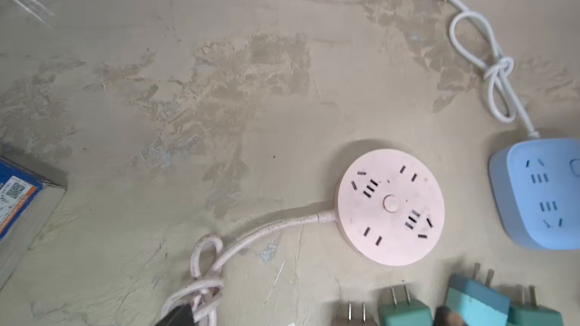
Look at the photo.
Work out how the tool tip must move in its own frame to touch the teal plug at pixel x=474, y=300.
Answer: Right: 14.2 cm, down: 12.2 cm, forward: 7.8 cm.
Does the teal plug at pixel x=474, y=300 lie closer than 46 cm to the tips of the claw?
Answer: Yes.
